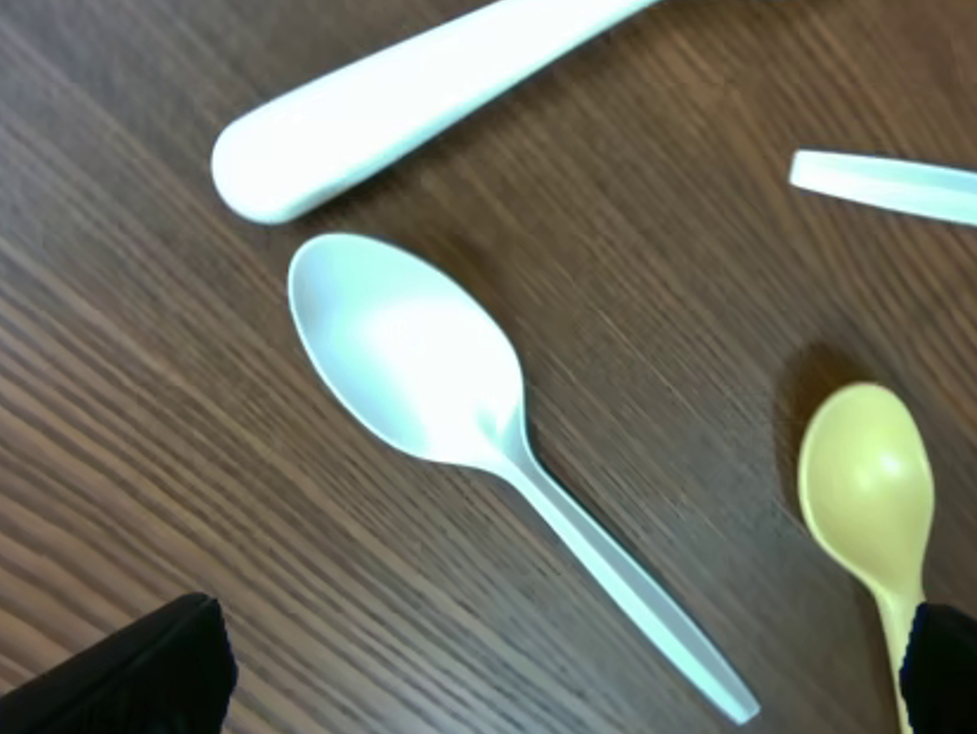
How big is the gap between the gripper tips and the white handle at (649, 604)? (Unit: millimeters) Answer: 108 mm
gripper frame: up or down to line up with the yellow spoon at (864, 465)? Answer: Down
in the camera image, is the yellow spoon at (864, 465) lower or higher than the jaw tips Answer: Higher
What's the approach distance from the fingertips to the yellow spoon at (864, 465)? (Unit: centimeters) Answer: 8.4 cm
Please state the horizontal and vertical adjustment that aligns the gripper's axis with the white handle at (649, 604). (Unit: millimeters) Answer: Right: 21 mm, down: 69 mm
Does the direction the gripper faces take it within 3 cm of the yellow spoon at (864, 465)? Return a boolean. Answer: False
